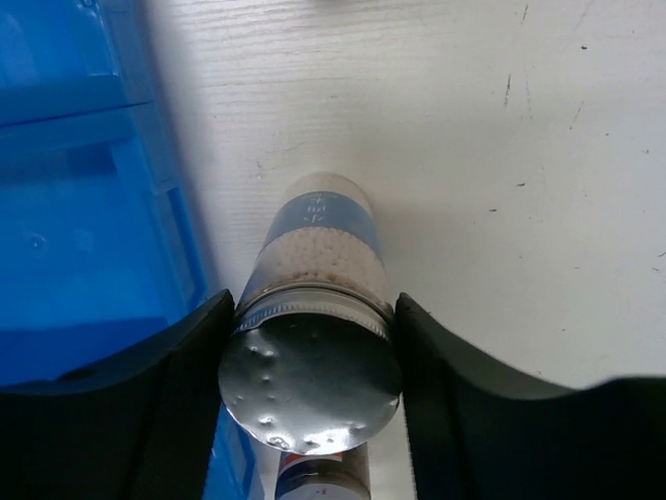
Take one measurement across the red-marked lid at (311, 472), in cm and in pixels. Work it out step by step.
Real span ≈ 5.8 cm
Endpoints: (278, 472), (368, 472)
Span in pixels = 368 − 278 = 90 px
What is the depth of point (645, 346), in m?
0.294
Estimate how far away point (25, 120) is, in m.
0.148
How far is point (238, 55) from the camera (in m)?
0.218
